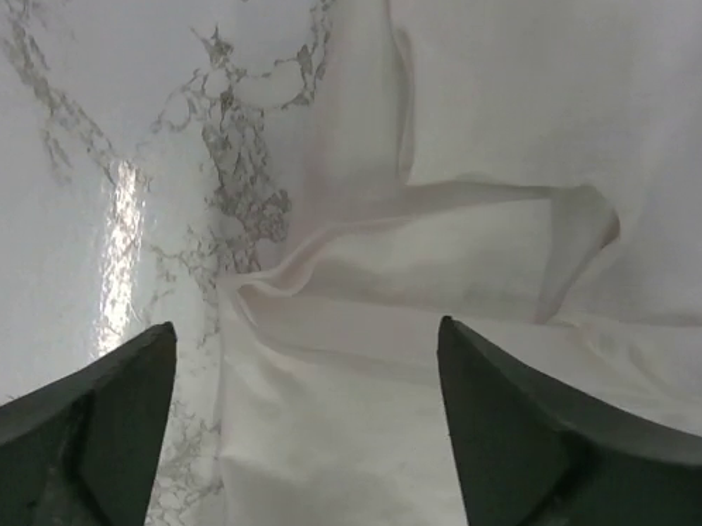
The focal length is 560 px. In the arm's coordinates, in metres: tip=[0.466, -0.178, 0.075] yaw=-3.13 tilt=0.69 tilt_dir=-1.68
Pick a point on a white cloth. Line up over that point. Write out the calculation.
White cloth: at (530, 167)
Where the gripper would land: (291, 285)
Offset right in the picture ≈ 0.088 m
Offset up in the picture ≈ 0.043 m
Picture right, in the arm's axes = (cos(yaw), sin(yaw)) = (cos(-3.13), sin(-3.13)) = (-1.000, -0.012)
Picture up, in the arm's axes = (-sin(yaw), cos(yaw)) = (0.012, -1.000)
Move = offset right * picture right + offset up * picture up = 0.088 * (-1.000, -0.012) + 0.043 * (0.012, -1.000) = (-0.087, -0.044) m
Goal = tip + move = (0.466, -0.178) + (-0.087, -0.044) = (0.379, -0.222) m
Length of the move = sqrt((-0.087)^2 + (-0.044)^2) = 0.097 m
Lined up to begin with (within 0.02 m)? 0.097 >= 0.02, so no
